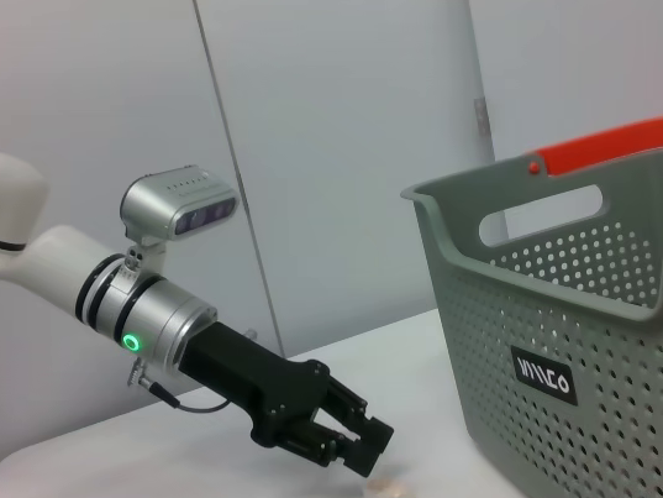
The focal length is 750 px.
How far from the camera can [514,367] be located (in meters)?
0.445

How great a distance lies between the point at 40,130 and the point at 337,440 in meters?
0.476

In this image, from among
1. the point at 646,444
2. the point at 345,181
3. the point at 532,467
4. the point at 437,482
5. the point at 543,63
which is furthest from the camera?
the point at 345,181

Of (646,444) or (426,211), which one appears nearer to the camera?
(646,444)

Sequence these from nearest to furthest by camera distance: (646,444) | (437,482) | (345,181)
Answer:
(646,444) → (437,482) → (345,181)

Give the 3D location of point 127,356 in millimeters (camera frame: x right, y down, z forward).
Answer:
(-225, 119, 827)

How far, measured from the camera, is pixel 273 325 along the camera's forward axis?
2.917 ft

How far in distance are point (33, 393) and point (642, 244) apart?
62.2 centimetres

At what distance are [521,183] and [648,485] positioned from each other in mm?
280

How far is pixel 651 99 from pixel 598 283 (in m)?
0.168

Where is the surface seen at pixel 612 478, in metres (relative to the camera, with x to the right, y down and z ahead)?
(0.140, 0.115, 0.382)

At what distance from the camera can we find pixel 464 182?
0.565 meters

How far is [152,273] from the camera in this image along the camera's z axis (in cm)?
54.2

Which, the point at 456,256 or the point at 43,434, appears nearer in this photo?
the point at 456,256

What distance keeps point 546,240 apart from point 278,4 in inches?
16.11

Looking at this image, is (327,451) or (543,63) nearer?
(327,451)

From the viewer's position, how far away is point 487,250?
58.4cm

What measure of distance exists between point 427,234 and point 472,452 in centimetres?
17.9

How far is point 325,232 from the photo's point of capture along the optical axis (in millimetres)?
883

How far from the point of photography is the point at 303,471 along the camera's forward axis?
595 mm

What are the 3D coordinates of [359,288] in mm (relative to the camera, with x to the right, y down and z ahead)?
(34, 48, 907)

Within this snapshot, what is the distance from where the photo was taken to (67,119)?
2.556 ft

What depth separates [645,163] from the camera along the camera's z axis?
60.1 centimetres
